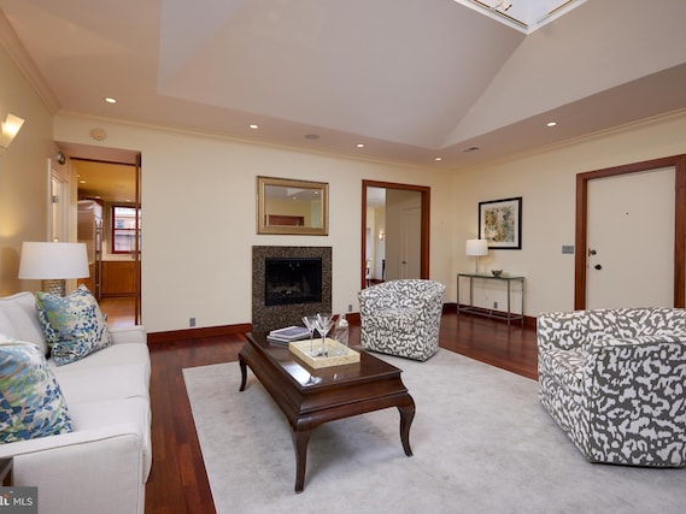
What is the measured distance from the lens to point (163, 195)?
14.1 ft

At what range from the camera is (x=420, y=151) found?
5.24 metres

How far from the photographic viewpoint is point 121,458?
1123 millimetres

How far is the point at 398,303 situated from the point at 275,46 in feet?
9.39

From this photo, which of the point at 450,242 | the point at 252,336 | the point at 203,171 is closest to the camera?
the point at 252,336

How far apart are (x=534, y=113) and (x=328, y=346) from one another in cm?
336

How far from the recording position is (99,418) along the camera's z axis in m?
1.43

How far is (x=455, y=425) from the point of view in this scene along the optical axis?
7.73 ft

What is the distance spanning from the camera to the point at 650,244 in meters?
4.07

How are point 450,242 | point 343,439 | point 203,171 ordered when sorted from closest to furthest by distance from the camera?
point 343,439, point 203,171, point 450,242

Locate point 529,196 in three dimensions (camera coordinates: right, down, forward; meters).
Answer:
(2.77, -0.89, 5.33)

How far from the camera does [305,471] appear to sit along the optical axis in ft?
5.98

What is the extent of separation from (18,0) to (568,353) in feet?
13.7

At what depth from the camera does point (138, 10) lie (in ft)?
7.45

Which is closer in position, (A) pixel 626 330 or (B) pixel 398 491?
(B) pixel 398 491

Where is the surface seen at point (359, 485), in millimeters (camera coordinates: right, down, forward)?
(82, 1125, 1758)

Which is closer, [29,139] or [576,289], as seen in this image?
[29,139]

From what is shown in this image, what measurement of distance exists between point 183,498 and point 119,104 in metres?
3.65

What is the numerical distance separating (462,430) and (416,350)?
1321mm

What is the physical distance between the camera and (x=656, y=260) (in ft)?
13.2

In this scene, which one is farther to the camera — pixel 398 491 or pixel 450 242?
pixel 450 242

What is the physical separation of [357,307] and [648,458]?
4.04 metres

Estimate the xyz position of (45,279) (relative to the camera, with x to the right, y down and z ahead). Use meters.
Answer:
(-2.33, 0.18, 2.77)
